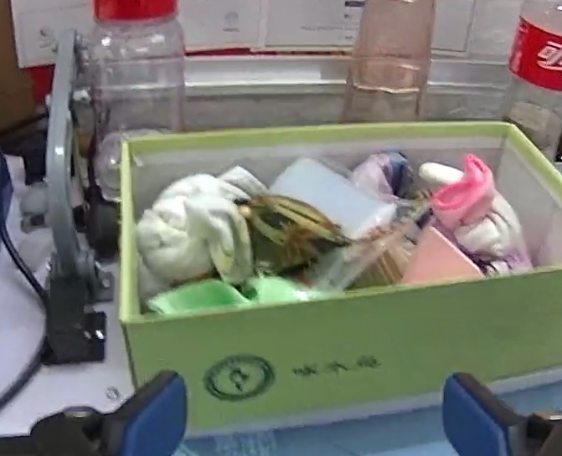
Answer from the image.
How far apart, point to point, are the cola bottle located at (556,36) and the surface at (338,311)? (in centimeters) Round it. 28
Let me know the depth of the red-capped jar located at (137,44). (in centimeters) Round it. 38
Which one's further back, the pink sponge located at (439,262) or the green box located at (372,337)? pink sponge
